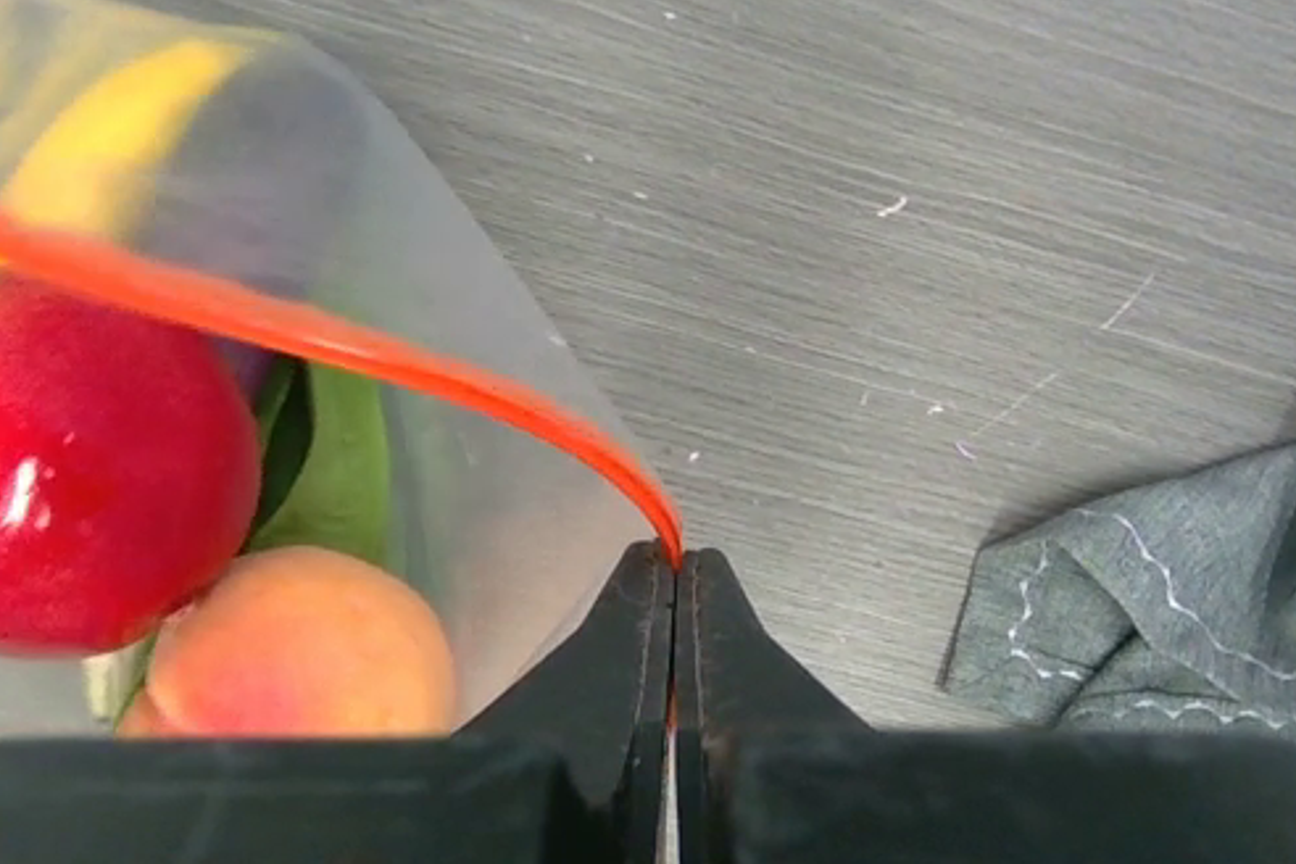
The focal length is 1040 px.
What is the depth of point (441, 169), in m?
0.35
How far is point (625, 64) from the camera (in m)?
0.36
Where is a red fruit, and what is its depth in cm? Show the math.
Position in the image: (61, 443)
Edge pixels: (59, 291), (59, 654)
Span in pixels = 654 - 291 = 363 px
Actual span ≈ 6.7 cm
Depth = focal length · actual span / span in pixels = 1040 · 6.7 / 363 = 19.2 cm
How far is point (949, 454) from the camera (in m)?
0.36
